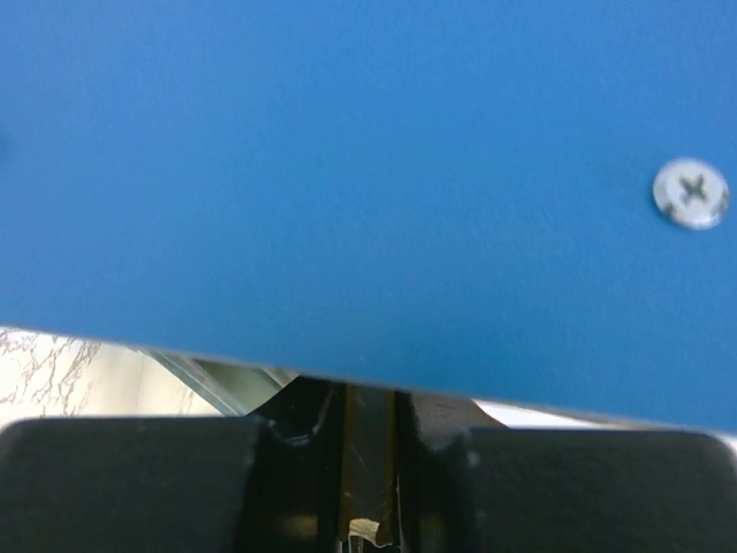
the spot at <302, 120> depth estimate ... 3.1 in
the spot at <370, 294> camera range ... 3.0 in
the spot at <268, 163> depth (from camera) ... 3.1 in
